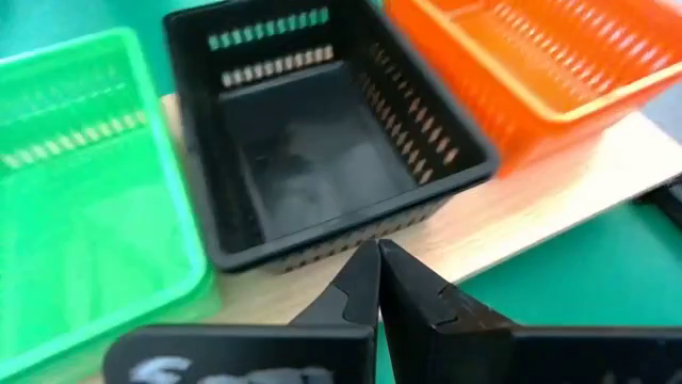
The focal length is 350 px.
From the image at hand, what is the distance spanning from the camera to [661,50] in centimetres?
18.4

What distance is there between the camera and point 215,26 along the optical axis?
0.647 feet

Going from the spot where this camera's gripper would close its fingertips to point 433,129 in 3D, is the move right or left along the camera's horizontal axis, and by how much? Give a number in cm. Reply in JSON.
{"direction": "right", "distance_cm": 3.3}

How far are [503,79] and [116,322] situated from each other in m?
0.173

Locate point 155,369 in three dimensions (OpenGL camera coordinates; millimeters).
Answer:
(-20, -18, -36)

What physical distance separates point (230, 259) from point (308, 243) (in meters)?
0.028

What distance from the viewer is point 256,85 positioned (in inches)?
9.15

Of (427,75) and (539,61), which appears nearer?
(427,75)

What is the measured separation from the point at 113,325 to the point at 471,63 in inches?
6.97

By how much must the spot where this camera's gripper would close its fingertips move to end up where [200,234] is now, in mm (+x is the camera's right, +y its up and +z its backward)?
(-61, 5, -13)

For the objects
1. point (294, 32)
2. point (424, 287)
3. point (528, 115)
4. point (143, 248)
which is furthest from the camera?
point (294, 32)

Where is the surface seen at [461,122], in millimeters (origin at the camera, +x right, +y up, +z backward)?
(51, 32, -148)

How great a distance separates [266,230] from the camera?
0.183m

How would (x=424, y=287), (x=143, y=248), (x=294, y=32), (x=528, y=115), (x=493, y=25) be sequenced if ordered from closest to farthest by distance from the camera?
(x=424, y=287), (x=528, y=115), (x=143, y=248), (x=294, y=32), (x=493, y=25)

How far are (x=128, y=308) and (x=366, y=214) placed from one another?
8.3 centimetres

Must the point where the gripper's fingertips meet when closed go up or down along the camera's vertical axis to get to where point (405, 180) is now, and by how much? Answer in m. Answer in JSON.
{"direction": "up", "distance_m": 0.027}

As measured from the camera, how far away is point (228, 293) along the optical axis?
16.7 cm

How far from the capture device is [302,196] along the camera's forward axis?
0.635 ft

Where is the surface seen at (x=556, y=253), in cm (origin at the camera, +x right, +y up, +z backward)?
(13.8, -3.7, -22.0)

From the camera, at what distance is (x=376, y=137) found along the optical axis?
0.214 m

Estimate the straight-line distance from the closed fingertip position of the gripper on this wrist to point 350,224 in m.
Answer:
0.023

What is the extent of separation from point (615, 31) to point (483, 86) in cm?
10.6

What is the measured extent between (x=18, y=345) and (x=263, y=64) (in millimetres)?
190

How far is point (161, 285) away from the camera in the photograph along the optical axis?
162 mm

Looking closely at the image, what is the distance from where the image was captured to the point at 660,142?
20.6cm

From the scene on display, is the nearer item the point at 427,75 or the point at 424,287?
the point at 424,287

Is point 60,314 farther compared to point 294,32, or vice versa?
point 294,32
